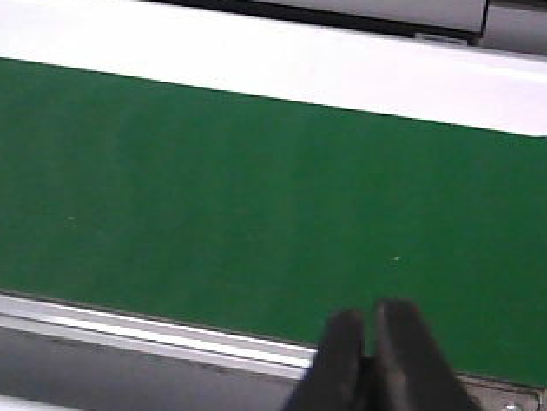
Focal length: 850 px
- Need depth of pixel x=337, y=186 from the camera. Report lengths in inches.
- 15.5 inches.
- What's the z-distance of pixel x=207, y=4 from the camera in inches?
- 25.3 inches.
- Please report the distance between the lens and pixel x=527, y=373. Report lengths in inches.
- 12.5 inches.
